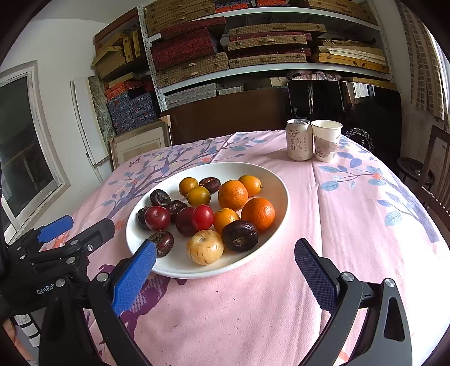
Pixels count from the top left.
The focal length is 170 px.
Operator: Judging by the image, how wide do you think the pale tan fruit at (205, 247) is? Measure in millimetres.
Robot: I'd say 40 millimeters.
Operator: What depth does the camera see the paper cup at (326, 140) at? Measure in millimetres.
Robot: It's roughly 310 millimeters from the lens.
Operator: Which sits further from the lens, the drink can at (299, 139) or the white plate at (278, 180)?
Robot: the drink can
